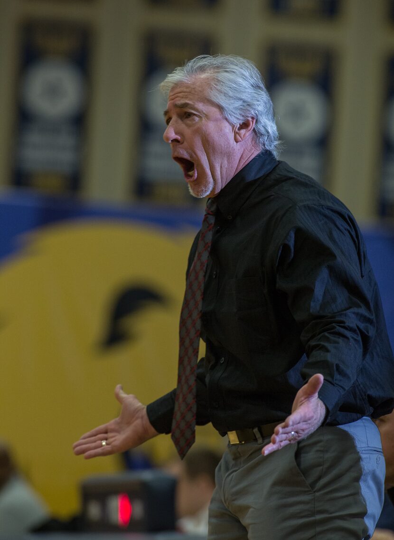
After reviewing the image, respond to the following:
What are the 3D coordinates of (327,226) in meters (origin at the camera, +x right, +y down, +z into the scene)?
(0.27, -0.09, 3.52)

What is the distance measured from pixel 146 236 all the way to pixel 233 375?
7.75 meters

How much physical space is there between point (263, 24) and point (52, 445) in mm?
9845

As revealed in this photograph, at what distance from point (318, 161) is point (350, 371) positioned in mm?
16112

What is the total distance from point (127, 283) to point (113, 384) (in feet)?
2.38

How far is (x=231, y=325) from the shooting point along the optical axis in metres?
3.68

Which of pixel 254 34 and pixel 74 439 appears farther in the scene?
pixel 254 34

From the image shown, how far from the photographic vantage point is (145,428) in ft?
13.6

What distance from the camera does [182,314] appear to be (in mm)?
4012

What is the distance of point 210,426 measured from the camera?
442 inches

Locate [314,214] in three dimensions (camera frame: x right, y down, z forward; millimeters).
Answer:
(248, -118, 3559)

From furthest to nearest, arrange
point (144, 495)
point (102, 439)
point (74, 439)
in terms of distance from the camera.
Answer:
point (74, 439), point (144, 495), point (102, 439)

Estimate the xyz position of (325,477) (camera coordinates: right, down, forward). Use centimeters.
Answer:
(26, 42, 340)

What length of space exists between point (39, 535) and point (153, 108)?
11371 millimetres

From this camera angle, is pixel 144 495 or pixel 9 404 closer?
pixel 144 495

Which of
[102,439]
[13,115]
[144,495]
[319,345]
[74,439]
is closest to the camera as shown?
[319,345]

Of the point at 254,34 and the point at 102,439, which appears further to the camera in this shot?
the point at 254,34

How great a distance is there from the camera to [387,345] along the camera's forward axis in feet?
12.2

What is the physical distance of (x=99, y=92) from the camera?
1911 centimetres

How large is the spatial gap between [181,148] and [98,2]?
1559 centimetres

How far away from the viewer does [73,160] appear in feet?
61.9

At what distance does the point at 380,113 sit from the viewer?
1956 cm

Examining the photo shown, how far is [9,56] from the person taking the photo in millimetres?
18766
